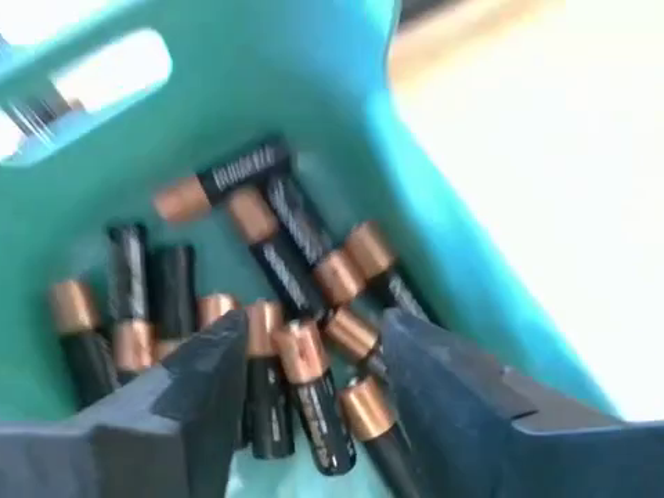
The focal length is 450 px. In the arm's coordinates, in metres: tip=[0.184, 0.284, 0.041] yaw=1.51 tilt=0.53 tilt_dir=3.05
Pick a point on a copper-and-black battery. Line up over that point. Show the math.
Copper-and-black battery: at (295, 339)
Spot straight below the gripper: (312, 331)
Error right in the picture ~ -0.005 m
Error up in the picture ~ -0.002 m
Picture right, in the arm's axes = (cos(yaw), sin(yaw)) = (cos(1.51), sin(1.51)) = (0.061, 0.998)
Picture up, in the arm's axes = (-sin(yaw), cos(yaw)) = (-0.998, 0.061)
Move = error right * picture right + error up * picture up = -0.005 * (0.061, 0.998) + (-0.002) * (-0.998, 0.061) = (0.002, -0.005) m
Target = tip + move = (0.184, 0.284) + (0.002, -0.005) = (0.186, 0.279) m
Distance to move = sqrt(0.002**2 + (-0.005)**2) = 0.005 m
Lined up before the move (within 0.02 m)? 0.005 < 0.02, so yes
